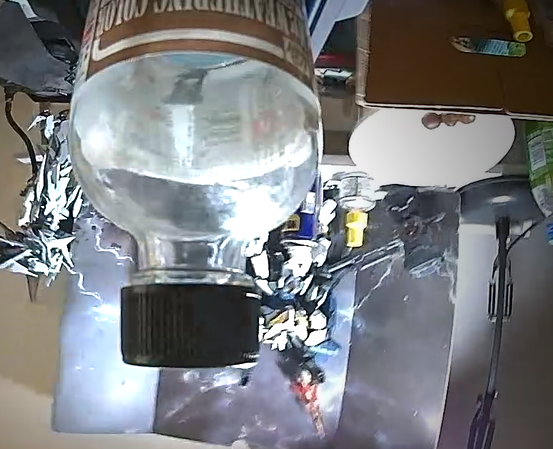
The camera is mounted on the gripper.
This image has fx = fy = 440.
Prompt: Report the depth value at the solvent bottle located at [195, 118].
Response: It's about 6.3 centimeters away.

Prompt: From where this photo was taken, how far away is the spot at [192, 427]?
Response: Roughly 62.0 centimeters.

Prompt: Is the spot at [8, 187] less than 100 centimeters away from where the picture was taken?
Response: Yes

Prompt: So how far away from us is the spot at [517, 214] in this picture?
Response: 54.3 centimeters from the camera.

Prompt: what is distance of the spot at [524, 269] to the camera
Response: Roughly 60.1 centimeters from the viewpoint.

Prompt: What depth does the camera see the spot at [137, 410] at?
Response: Close to 61.0 centimeters.

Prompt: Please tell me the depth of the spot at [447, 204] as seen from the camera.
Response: Estimated at 53.4 centimeters.

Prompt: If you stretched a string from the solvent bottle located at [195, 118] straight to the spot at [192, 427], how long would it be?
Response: 65.6 centimeters or so.

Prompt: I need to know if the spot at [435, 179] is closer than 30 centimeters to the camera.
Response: No

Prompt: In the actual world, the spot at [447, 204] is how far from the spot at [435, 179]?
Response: The distance is about 5.8 centimeters.

